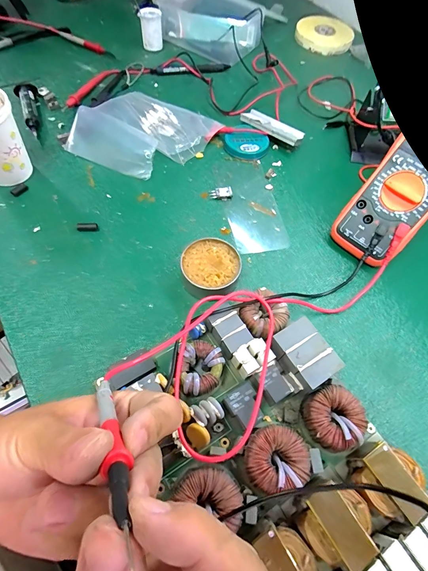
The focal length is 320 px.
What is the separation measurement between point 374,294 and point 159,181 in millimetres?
302

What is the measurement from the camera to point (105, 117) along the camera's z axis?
1.441ft

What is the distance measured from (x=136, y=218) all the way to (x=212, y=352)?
0.655 feet

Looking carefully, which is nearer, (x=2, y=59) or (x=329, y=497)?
(x=329, y=497)

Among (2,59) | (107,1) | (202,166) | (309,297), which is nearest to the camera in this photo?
(309,297)

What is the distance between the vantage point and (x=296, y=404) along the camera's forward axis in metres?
0.293

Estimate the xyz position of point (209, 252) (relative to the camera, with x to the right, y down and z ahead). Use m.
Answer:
(-0.005, -0.036, 0.342)

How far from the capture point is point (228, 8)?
2.204ft

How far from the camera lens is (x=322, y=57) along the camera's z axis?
1.973ft

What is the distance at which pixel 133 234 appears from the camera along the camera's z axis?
374 mm

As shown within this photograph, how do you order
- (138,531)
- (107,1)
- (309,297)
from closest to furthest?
(138,531) → (309,297) → (107,1)

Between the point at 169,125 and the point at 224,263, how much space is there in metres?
0.261

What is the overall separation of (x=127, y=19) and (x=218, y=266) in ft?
2.067

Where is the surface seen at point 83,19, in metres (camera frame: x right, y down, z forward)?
(-0.250, -0.509, 0.606)

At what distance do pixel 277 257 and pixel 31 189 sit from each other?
12.64 inches

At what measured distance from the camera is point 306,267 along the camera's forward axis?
0.372 metres

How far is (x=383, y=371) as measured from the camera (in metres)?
0.317

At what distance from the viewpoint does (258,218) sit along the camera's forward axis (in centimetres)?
40.2

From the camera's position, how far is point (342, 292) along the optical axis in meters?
0.360

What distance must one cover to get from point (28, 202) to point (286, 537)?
43.0cm

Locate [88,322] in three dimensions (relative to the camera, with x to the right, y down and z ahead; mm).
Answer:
(-128, 37, 322)

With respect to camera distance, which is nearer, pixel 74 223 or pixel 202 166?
pixel 74 223

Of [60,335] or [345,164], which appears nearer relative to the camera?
[60,335]
